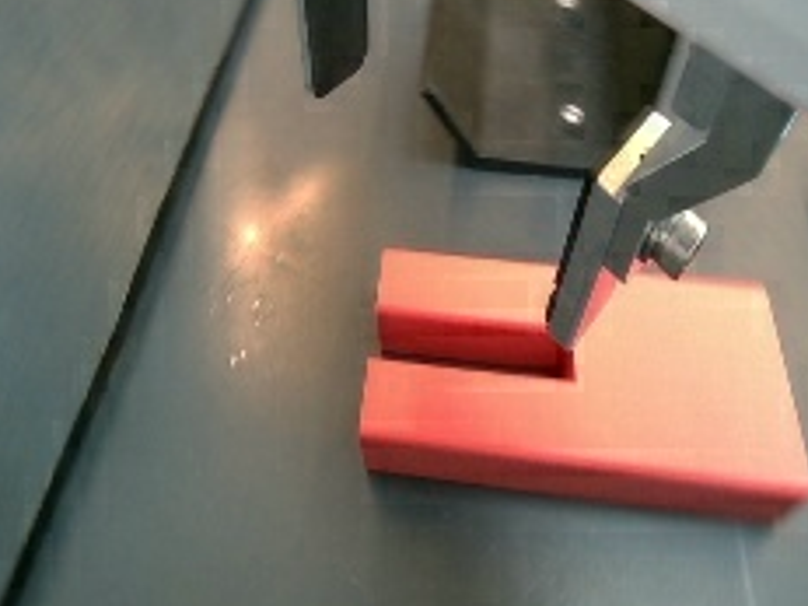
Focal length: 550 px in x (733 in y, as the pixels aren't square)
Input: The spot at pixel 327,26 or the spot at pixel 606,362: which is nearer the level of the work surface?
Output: the spot at pixel 606,362
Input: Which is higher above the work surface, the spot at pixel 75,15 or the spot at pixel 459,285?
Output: the spot at pixel 75,15
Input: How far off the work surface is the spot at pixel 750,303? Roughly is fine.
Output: 24 mm
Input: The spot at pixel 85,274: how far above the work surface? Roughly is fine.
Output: 22 mm
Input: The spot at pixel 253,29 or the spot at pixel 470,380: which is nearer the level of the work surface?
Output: the spot at pixel 253,29
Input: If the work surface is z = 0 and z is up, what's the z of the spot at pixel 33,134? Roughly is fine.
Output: 48 mm
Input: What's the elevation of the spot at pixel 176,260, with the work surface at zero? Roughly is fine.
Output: 0 mm
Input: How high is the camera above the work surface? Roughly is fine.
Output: 198 mm
